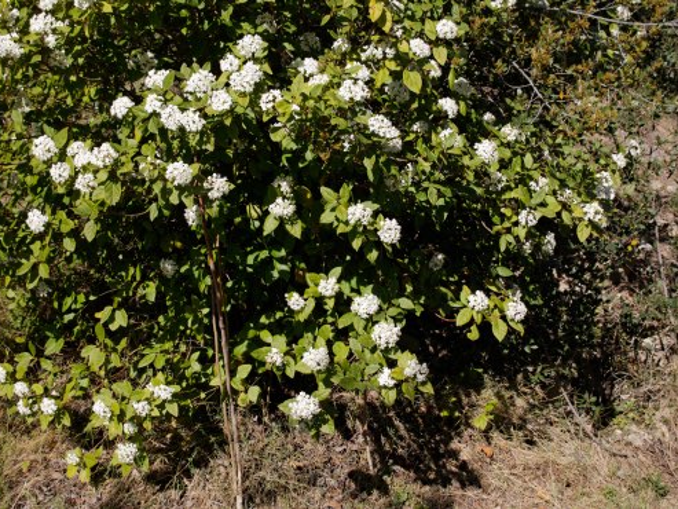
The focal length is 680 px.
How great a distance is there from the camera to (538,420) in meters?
4.04

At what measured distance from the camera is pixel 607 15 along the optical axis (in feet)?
13.9

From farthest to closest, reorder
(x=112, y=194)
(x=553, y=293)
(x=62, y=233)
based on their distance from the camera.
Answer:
1. (x=553, y=293)
2. (x=62, y=233)
3. (x=112, y=194)

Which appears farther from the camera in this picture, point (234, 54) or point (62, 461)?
point (62, 461)

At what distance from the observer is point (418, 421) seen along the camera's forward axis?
3.99m

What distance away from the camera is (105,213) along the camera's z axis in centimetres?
298

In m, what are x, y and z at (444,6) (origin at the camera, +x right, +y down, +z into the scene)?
(0.58, -1.35, 3.71)

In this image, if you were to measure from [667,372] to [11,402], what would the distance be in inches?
151

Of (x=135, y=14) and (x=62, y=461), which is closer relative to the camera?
(x=135, y=14)

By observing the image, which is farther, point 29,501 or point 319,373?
point 29,501

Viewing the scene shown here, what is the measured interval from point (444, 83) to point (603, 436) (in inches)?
88.0

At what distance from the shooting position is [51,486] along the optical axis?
139 inches

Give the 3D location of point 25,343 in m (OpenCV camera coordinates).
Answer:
(-1.84, 0.52, 3.95)

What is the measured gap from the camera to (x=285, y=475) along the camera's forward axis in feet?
11.8

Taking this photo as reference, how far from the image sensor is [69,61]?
301 cm

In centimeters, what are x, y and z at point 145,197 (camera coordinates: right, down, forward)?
(-85, -25, 296)

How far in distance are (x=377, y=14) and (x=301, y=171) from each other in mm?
806

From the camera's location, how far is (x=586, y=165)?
3.29 m

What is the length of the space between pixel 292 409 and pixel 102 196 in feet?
3.85

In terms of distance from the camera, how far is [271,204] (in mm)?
2849

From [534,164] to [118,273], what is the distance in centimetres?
213

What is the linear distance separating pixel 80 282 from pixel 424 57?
219 centimetres

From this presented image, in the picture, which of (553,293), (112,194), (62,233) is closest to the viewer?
(112,194)
